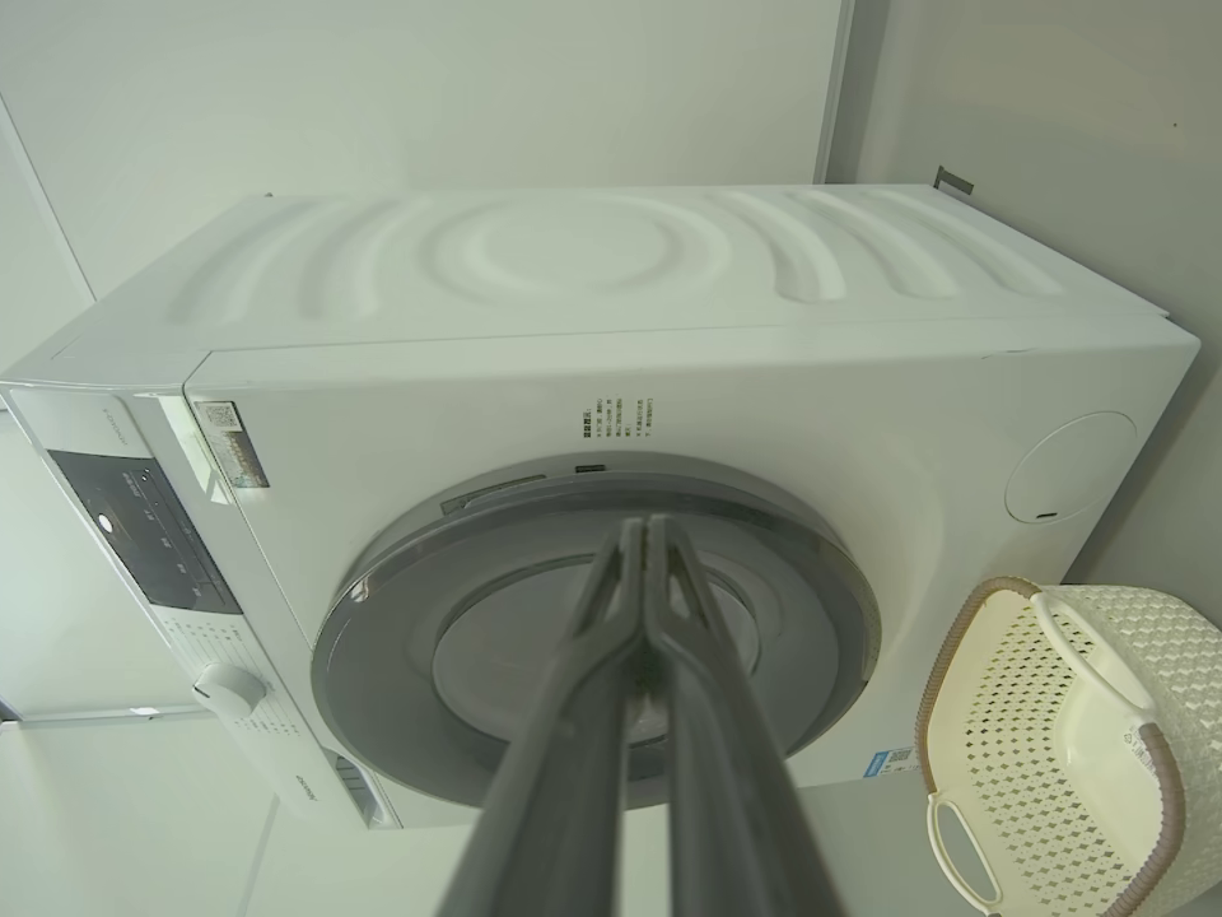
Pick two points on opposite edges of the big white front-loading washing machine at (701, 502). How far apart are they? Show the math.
Physical size ≈ 72.6 cm
Edge pixels: (83, 519), (1112, 491)
Size in pixels = √((1112 − 83)² + (519 − 491)²) = 1029 px
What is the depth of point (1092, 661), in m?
0.392
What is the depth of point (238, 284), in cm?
44.7
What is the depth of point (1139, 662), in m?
0.378
